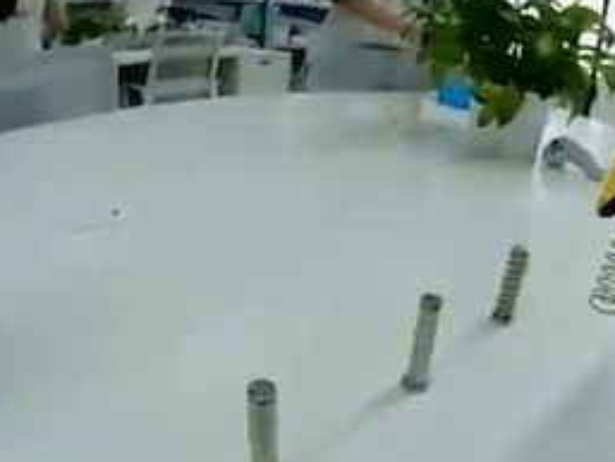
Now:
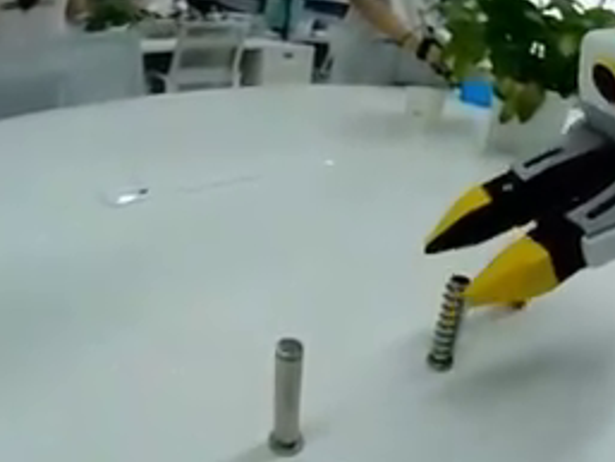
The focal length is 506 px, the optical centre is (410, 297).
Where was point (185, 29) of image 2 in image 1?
[161, 40]
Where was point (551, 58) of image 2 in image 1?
[529, 58]
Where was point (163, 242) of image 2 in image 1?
[138, 267]
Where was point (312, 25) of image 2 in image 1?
[288, 31]
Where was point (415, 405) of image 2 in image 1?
[395, 431]
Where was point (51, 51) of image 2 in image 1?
[27, 66]
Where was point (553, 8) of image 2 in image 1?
[531, 7]
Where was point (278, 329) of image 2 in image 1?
[254, 366]
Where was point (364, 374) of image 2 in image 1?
[345, 401]
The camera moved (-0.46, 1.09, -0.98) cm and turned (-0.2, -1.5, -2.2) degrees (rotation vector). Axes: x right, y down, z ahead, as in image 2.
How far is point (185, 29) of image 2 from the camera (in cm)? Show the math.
In image 1: (161, 40)
Lens distortion: too large to triangulate
Estimated depth ~ 236.6 cm
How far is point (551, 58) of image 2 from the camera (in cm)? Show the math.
In image 1: (529, 58)
Lens distortion: too large to triangulate
Estimated depth ~ 75.4 cm
